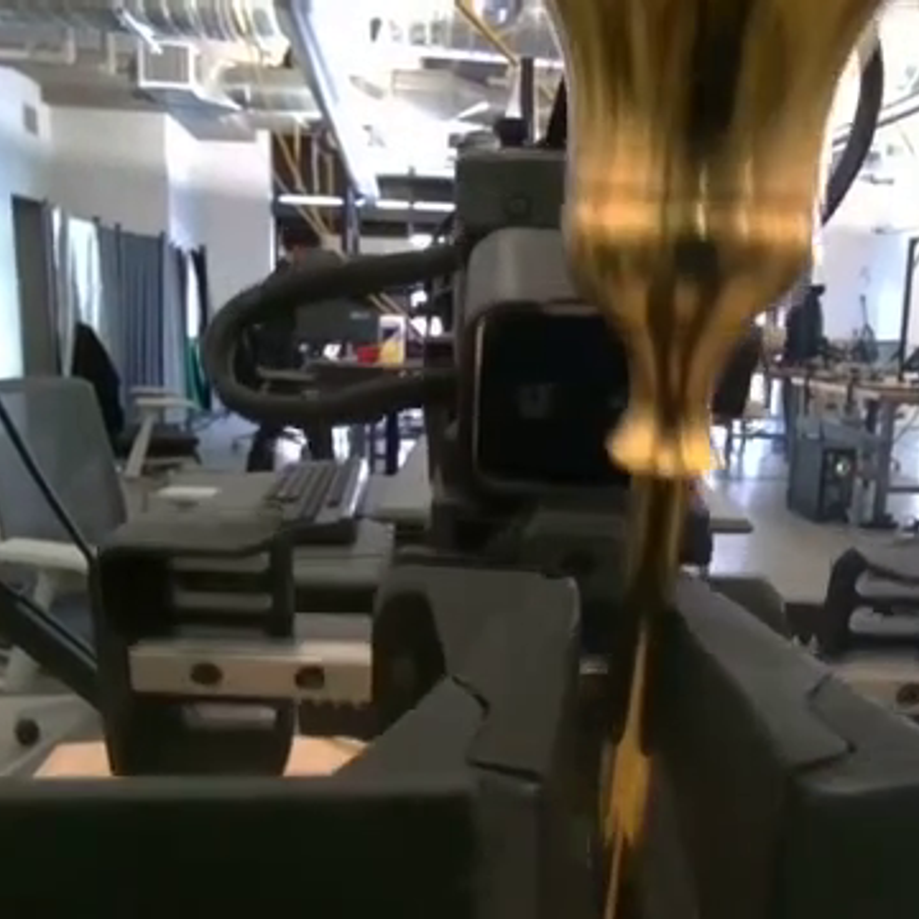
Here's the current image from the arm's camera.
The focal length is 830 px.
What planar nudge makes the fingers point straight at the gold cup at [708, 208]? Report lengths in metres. Right 0.005m, then up 0.051m.
